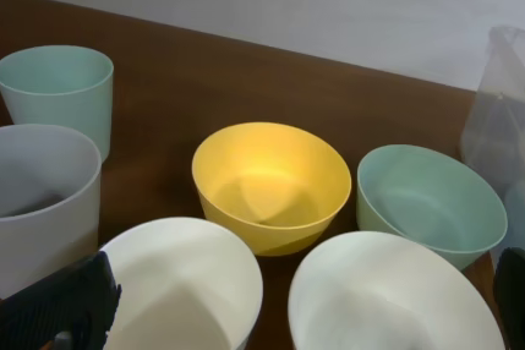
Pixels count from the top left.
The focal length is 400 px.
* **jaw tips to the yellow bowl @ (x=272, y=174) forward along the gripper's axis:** 23.5 centimeters
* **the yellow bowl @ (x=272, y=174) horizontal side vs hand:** left
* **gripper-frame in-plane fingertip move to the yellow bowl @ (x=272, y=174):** left 3.4 centimeters, down 12.1 centimeters
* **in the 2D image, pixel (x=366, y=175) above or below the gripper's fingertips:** above
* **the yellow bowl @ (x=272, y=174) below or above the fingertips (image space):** above
